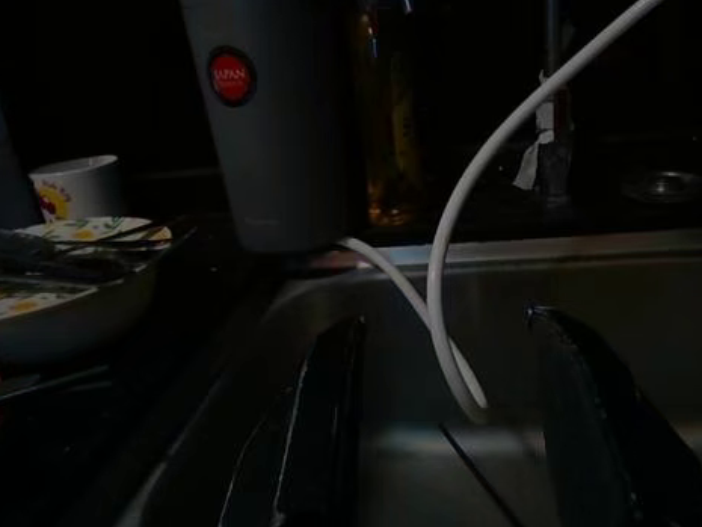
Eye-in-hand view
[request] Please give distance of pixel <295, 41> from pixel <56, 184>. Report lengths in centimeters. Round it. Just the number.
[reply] 30
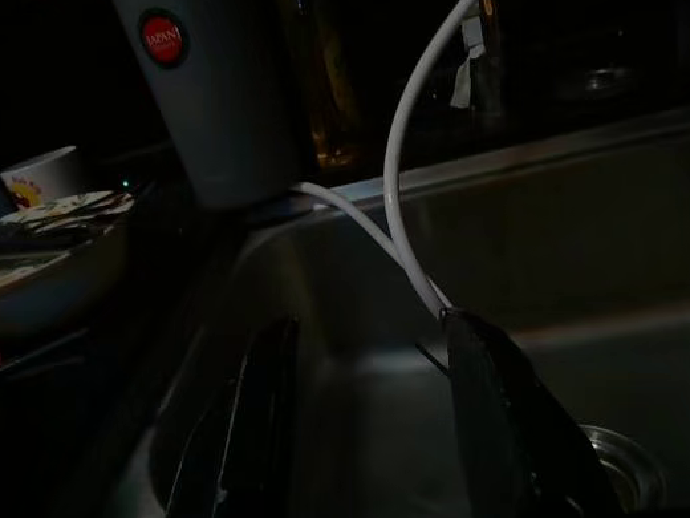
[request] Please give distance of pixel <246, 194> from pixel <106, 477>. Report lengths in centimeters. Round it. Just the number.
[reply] 30
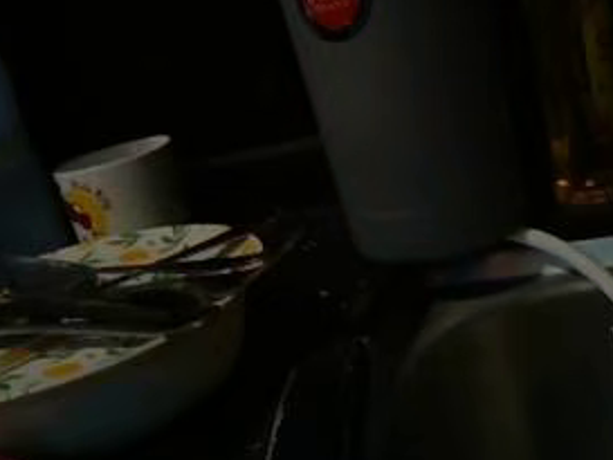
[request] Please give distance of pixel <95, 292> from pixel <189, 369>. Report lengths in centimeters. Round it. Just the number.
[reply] 8
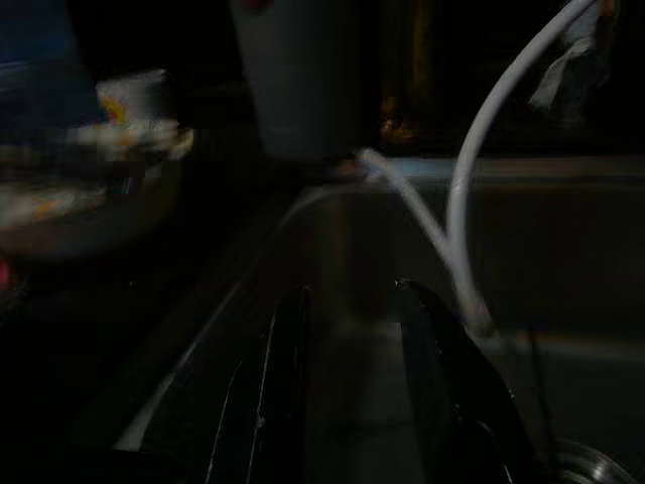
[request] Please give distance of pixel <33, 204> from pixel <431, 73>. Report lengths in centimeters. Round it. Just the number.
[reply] 35
